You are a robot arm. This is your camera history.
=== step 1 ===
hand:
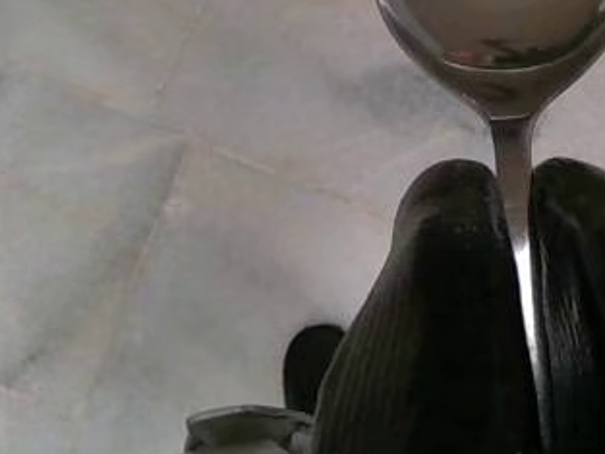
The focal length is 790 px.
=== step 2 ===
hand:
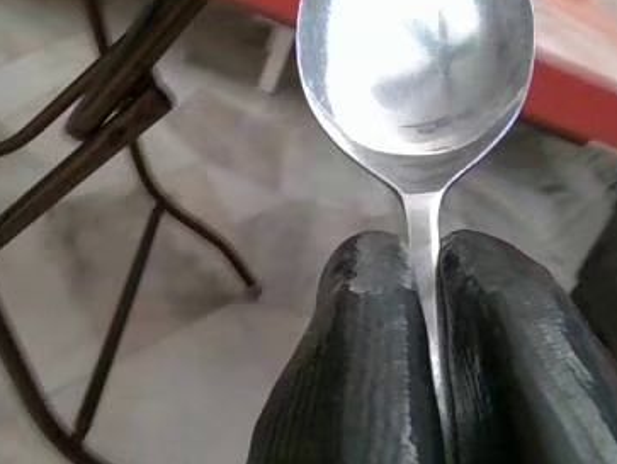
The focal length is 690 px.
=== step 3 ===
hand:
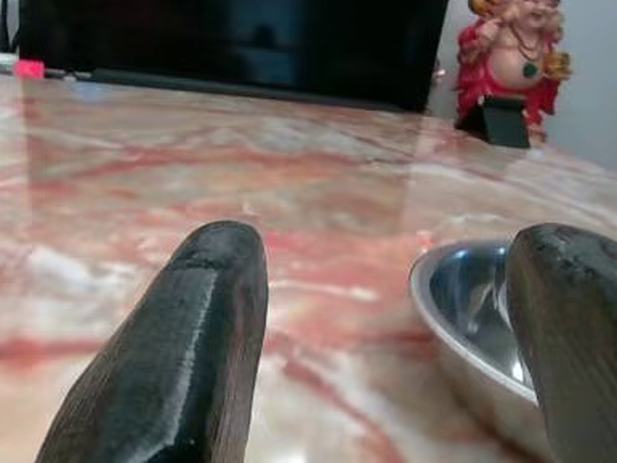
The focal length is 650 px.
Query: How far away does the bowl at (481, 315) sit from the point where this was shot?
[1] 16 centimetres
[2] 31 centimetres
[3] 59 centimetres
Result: [2] 31 centimetres
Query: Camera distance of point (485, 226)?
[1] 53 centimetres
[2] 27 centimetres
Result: [1] 53 centimetres
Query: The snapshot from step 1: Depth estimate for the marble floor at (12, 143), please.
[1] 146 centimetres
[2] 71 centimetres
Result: [2] 71 centimetres
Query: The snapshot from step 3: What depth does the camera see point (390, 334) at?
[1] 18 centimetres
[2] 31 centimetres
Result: [2] 31 centimetres
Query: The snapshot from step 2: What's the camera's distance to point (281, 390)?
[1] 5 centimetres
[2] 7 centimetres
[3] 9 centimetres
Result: [2] 7 centimetres
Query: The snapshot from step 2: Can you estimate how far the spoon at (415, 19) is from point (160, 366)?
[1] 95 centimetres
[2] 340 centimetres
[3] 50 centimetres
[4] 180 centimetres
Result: [1] 95 centimetres
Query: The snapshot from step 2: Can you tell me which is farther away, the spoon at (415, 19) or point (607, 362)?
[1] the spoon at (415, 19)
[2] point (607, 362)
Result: [1] the spoon at (415, 19)
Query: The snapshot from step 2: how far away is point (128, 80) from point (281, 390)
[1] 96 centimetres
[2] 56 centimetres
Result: [2] 56 centimetres
